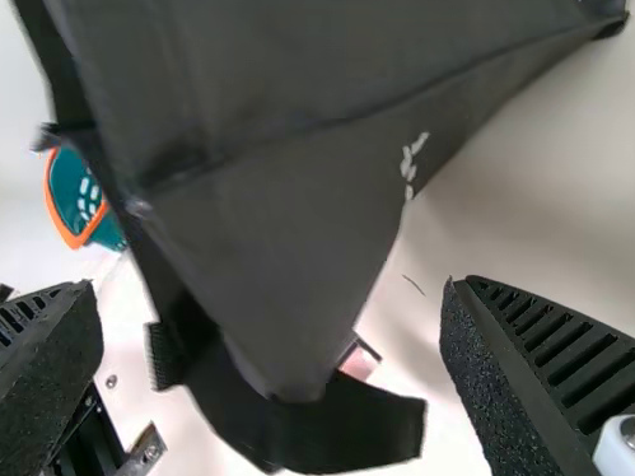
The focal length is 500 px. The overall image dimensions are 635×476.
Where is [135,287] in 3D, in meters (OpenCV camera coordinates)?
(-0.208, 0.056, 0.565)

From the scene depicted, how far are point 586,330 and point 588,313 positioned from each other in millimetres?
236

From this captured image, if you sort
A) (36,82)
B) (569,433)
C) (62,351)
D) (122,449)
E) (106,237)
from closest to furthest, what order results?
(569,433), (62,351), (122,449), (106,237), (36,82)

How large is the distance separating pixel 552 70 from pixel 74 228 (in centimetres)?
58.0

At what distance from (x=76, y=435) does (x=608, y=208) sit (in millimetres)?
523

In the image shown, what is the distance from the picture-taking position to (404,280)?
375 millimetres

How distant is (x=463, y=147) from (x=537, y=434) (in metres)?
0.361

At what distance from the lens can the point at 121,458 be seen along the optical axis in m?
0.452

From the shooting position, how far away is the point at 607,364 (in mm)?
80

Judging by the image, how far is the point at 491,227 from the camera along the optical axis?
357 millimetres

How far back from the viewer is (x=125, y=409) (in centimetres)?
47.4

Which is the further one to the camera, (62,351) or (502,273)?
(502,273)

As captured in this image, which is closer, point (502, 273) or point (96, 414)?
point (502, 273)

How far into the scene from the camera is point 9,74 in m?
0.728

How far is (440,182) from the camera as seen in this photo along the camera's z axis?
401 mm

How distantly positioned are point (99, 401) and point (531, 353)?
0.518 meters

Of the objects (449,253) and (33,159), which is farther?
(33,159)

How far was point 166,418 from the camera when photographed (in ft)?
1.442

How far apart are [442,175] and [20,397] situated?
365 millimetres

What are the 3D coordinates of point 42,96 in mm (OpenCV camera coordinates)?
(-417, -215, 754)

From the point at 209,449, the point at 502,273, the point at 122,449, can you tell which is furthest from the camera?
the point at 122,449

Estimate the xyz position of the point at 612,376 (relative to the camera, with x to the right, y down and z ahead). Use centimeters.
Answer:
(4.6, 2.2, 7.7)

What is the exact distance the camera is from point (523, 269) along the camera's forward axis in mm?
330
